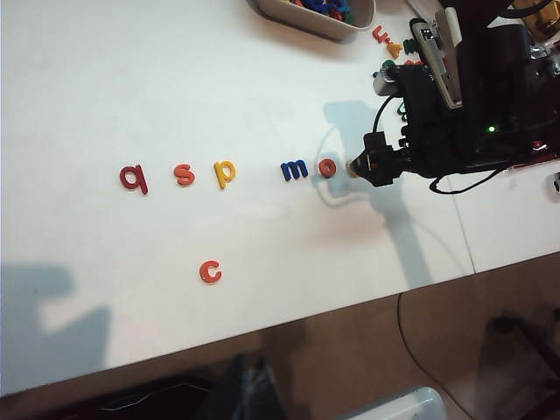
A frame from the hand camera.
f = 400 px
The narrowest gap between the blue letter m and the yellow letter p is 6.2 cm.
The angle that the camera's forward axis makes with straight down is 29 degrees.
